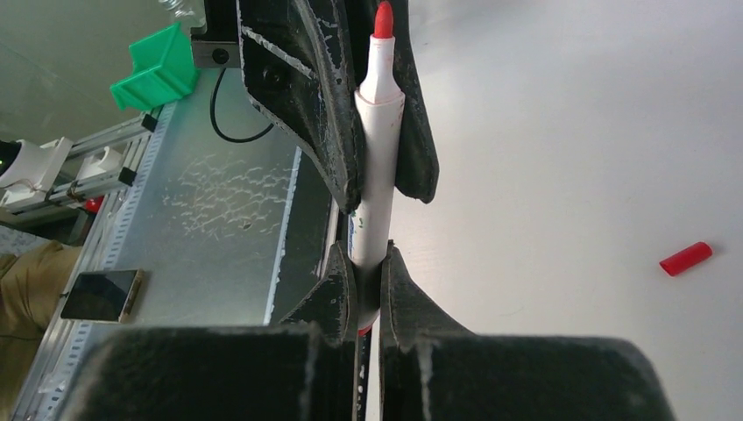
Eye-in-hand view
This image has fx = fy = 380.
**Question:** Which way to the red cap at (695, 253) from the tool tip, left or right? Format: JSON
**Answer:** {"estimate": "right"}

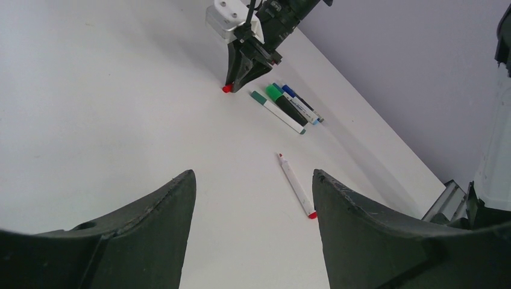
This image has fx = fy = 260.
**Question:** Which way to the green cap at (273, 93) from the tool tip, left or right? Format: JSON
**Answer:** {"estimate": "right"}

